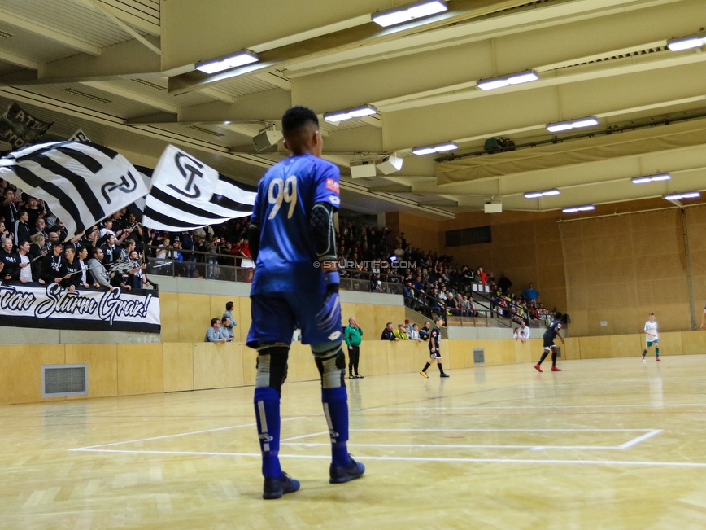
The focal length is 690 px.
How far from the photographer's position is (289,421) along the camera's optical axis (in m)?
7.42

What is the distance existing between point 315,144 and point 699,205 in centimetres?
3780

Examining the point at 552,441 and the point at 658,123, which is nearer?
the point at 552,441

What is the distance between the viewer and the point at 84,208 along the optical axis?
1281 cm

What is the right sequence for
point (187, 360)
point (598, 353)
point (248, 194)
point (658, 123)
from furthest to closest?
point (598, 353)
point (658, 123)
point (187, 360)
point (248, 194)

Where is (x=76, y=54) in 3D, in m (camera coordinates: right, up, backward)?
(-6.77, 5.13, -17.01)

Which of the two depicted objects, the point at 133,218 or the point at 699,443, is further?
the point at 133,218

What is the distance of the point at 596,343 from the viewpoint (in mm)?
37939

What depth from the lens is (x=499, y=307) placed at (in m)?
36.6

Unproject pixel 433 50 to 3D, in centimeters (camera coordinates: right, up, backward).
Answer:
(192, 510, -1634)

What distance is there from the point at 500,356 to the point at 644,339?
28.8 feet

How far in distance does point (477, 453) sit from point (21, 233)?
14500mm

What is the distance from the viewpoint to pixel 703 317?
16375 mm

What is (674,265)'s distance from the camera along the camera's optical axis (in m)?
37.4

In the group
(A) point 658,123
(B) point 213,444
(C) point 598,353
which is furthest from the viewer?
(C) point 598,353

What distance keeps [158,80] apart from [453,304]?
63.4 ft

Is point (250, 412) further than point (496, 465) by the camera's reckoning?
Yes

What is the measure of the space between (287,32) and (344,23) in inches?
45.0

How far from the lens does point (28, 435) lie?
7.13m

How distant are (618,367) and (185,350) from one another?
1260 cm

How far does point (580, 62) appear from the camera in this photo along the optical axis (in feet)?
50.1

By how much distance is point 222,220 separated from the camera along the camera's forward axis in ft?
47.7

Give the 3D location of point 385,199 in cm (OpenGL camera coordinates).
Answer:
(165, 330, -3457)
